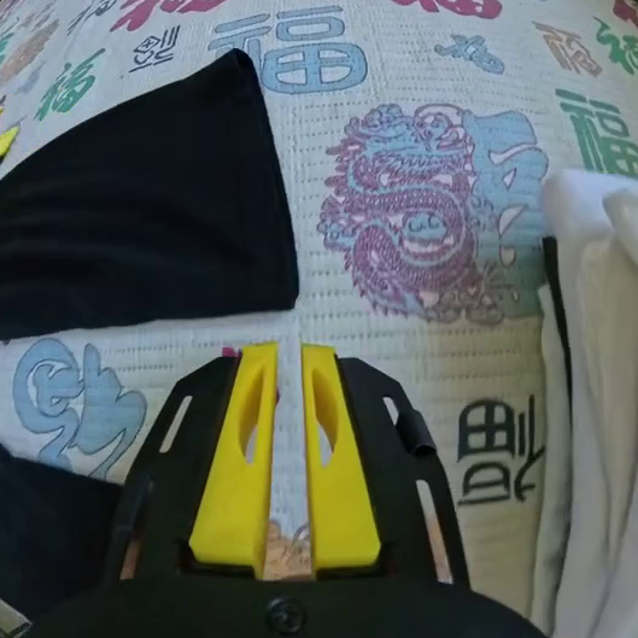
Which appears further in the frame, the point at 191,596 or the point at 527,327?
the point at 527,327

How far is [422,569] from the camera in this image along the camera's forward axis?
5.2 centimetres

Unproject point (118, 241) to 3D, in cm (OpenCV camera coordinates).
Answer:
(-14.7, -6.0, 22.2)

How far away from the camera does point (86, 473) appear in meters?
0.203

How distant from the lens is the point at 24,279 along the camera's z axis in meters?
0.228

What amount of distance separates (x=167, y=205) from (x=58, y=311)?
0.123 metres

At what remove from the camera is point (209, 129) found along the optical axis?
0.232 metres

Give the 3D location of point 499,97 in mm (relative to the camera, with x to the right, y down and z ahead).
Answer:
(144, -177, 217)

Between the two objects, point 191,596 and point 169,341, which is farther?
point 169,341

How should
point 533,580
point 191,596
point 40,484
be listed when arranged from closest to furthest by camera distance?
point 191,596 → point 533,580 → point 40,484

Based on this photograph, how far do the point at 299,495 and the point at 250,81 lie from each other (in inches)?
12.01

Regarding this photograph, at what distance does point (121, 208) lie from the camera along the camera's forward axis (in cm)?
22.8

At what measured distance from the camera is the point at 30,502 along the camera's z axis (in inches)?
8.06

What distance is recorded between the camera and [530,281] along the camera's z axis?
0.193 metres

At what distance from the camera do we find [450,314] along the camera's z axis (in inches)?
7.64

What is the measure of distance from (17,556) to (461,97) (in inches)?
22.97

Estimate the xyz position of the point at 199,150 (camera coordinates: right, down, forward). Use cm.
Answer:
(-8.7, -12.9, 23.0)

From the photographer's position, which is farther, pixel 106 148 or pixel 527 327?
pixel 106 148

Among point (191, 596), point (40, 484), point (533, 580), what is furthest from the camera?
point (40, 484)

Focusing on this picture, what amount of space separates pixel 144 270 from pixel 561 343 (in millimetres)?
261

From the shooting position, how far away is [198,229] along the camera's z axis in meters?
0.217

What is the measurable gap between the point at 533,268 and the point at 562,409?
8.9 cm

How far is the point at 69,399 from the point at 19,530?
0.552 ft
